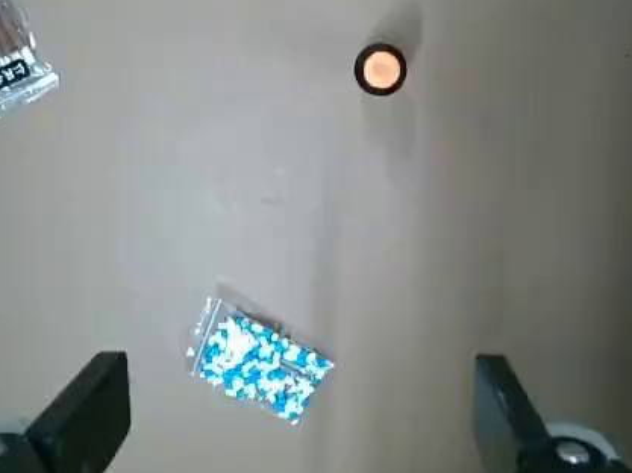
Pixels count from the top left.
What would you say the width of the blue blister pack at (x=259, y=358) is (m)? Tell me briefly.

The blue blister pack at (x=259, y=358) is roughly 0.100 m across.

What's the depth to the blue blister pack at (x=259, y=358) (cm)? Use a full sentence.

From the viewpoint of this photo, the blue blister pack at (x=259, y=358) is 61.3 cm away.

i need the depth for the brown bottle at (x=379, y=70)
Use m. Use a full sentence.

From the lens, the brown bottle at (x=379, y=70) is about 0.474 m away.

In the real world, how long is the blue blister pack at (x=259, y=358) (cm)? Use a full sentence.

The longest visible dimension of the blue blister pack at (x=259, y=358) is 14.2 cm.

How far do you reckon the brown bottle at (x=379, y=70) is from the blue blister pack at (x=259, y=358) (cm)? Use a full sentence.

Measured point to point, the brown bottle at (x=379, y=70) and the blue blister pack at (x=259, y=358) are 33.0 cm apart.

